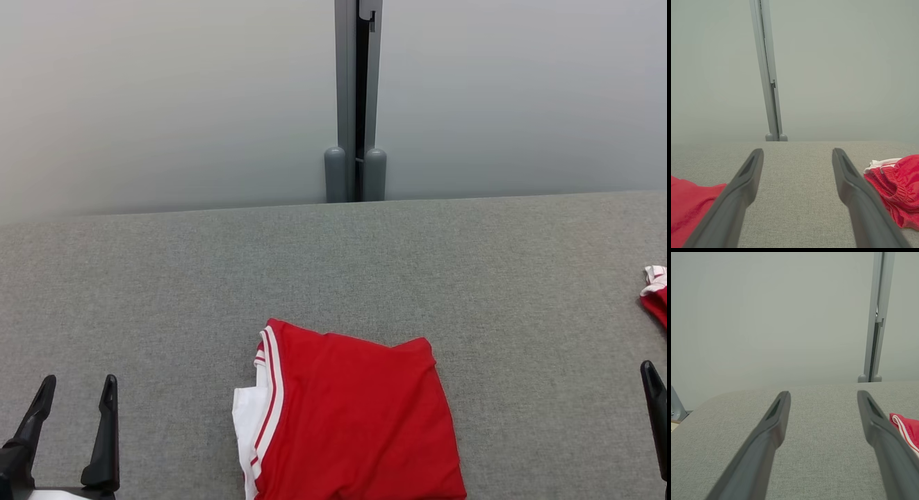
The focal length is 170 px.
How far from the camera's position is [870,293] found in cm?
63.9

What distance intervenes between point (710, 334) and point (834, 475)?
78.4 cm

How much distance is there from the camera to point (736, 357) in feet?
2.774

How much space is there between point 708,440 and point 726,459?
0.077m

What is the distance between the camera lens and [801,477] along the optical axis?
239mm

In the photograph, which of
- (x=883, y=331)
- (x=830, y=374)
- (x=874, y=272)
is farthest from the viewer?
(x=830, y=374)

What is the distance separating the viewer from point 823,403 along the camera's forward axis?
0.399 meters

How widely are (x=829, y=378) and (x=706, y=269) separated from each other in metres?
0.657

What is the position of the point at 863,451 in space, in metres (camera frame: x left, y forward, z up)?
(-0.111, 0.255, -0.124)

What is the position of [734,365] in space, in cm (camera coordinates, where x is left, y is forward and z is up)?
(28.0, 86.5, 4.8)

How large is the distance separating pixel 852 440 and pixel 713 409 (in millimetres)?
355

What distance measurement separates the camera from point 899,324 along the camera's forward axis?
2.157 feet

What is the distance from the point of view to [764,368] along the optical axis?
85.1 cm

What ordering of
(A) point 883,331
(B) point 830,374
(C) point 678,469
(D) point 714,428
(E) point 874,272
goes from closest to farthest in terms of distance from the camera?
(C) point 678,469 < (D) point 714,428 < (E) point 874,272 < (A) point 883,331 < (B) point 830,374

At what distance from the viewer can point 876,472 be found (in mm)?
220

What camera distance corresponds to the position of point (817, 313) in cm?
70.5

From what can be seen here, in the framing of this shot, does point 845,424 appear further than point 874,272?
No

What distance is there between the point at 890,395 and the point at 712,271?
0.769 m

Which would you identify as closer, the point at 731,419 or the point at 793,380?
the point at 731,419

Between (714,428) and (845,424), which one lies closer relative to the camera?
(845,424)

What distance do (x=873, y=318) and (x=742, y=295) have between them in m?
0.546

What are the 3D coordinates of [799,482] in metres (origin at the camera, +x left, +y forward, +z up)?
(-0.005, 0.234, -0.152)

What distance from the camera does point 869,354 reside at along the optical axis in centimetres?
74.6
